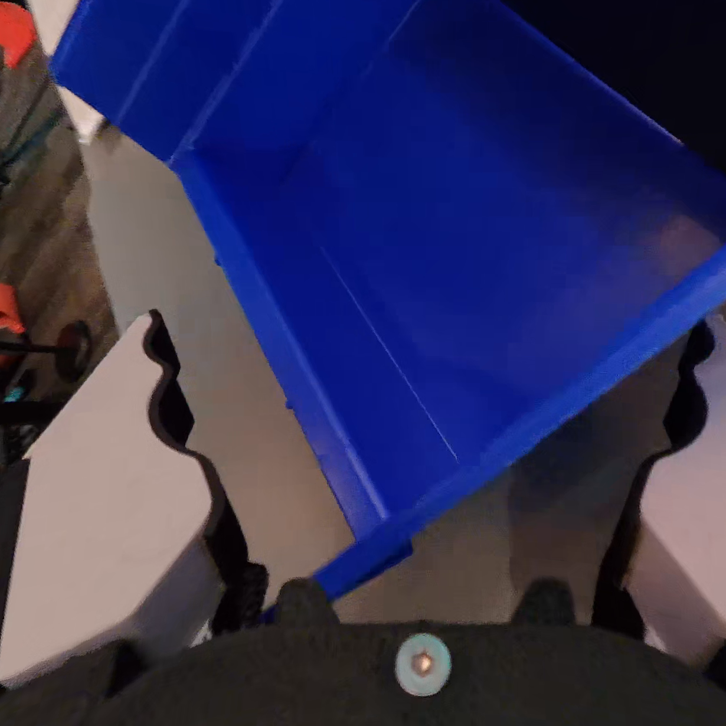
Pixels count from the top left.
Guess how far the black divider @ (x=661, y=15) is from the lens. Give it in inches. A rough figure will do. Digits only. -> 4
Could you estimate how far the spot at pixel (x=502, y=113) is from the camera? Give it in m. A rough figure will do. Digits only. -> 0.18
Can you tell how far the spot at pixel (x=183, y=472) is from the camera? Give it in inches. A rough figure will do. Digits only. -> 3
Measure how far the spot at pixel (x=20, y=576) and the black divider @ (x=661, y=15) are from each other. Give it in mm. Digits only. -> 155
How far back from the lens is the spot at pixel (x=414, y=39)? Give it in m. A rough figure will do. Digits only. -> 0.21
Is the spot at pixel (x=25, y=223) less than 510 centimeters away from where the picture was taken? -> yes
